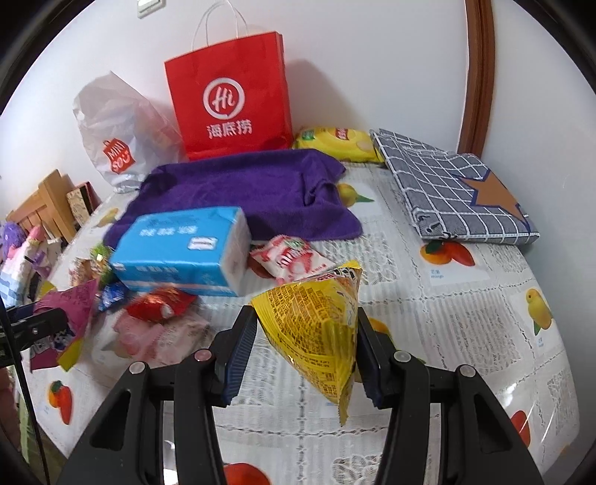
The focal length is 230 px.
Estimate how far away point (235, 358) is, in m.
0.077
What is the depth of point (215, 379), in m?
0.066
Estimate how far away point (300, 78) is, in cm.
40.1
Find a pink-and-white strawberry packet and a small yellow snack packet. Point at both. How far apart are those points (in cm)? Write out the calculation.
Pink-and-white strawberry packet: at (290, 260), depth: about 22.5 cm
Small yellow snack packet: at (309, 319), depth: about 8.1 cm
Offset across the image: about 2.3 cm
Depth offset = 22.5 - 8.1 = 14.4 cm
Total distance = sqrt(offset across the image^2 + depth offset^2) = sqrt(2.3^2 + 14.4^2) = 14.6 cm
